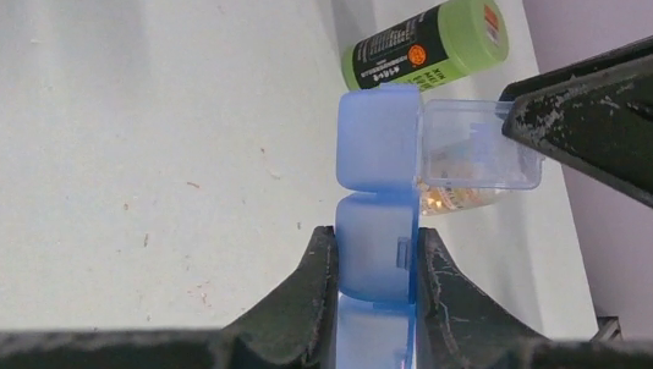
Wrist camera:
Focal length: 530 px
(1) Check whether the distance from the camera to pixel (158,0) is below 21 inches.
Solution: yes
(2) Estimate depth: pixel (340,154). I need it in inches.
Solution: 5.2
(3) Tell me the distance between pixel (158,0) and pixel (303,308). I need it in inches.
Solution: 9.2
